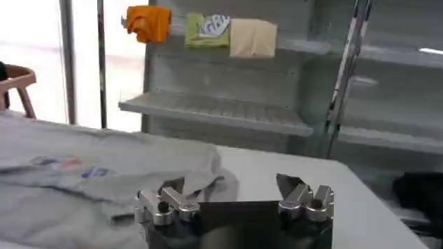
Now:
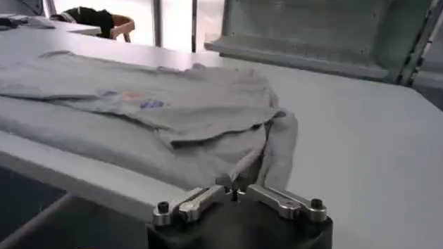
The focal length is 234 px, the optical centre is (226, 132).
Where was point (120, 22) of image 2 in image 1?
[17, 73]
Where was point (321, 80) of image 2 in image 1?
[247, 162]
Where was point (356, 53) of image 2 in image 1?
[282, 109]
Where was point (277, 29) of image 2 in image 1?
[203, 86]
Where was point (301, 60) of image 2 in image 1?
[229, 120]
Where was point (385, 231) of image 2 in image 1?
out of view
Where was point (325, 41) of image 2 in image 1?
[251, 97]
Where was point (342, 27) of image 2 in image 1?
[266, 84]
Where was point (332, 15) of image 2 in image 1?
[255, 73]
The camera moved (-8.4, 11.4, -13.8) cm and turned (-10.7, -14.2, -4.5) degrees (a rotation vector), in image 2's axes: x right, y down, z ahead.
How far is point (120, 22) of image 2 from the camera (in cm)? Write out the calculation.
Same point in image 1: (17, 73)
Lens distortion: small
With the camera's turn undone = (17, 73) rotated by (10.7, 14.2, 4.5) degrees = (100, 25)
Parallax in x = 100 - 120 = -20 px
Pixels from centre = 100 - 226 = -126 px
Depth = (focal length * move right - pixels from centre * move ahead) / parallax = (234 * (-8.4) - (-126) * (-13.8)) / (-20) = (-1965.6 - 1738.8) / (-20) = -3704.4 / (-20) = 185.2 cm
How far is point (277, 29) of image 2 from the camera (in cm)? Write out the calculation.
Same point in image 1: (203, 86)
Lens distortion: small
With the camera's turn undone = (203, 86) rotated by (10.7, 14.2, 4.5) degrees = (268, 38)
Parallax in x = 268 - 277 = -9 px, too small to triangulate
Depth by eye ≈ 145.1 cm
